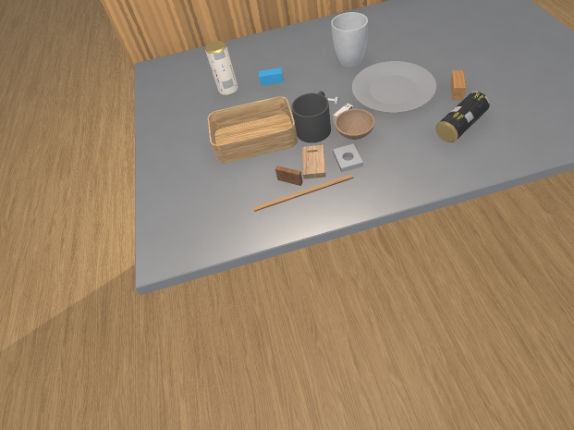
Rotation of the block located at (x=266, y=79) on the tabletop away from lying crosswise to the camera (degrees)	4
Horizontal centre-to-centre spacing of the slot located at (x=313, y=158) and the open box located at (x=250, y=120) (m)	0.170
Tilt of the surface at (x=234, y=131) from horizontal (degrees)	0
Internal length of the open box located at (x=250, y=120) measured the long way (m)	0.185
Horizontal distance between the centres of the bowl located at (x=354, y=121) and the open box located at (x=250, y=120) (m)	0.235
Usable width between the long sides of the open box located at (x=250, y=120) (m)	0.117
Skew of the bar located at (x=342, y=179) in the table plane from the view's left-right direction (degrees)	17
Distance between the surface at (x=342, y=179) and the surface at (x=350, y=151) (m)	0.077
